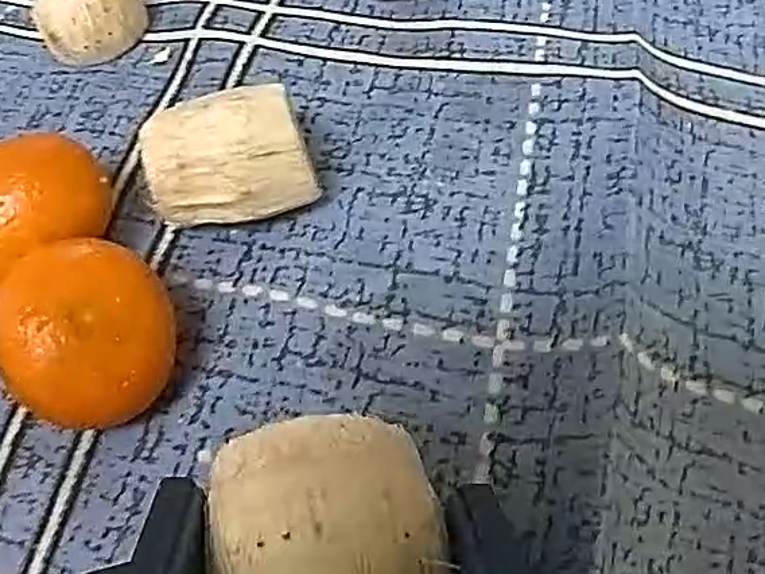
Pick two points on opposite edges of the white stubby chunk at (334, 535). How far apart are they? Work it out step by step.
Physical size ≈ 3.1 cm
Edges: (209, 551), (441, 522)
Size in pixels = √((441 - 209)² + (551 - 522)²) = 234 px
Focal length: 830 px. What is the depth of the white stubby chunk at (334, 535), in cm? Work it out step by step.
Depth = focal length × physical size / size in pixels = 830 × 3.1 / 234 = 11.0 cm
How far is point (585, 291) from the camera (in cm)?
14.8
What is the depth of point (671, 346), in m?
0.139
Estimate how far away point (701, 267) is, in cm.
14.7
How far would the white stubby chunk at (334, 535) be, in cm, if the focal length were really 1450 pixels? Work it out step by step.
Depth = focal length × physical size / size in pixels = 1450 × 3.1 / 234 = 19.2 cm
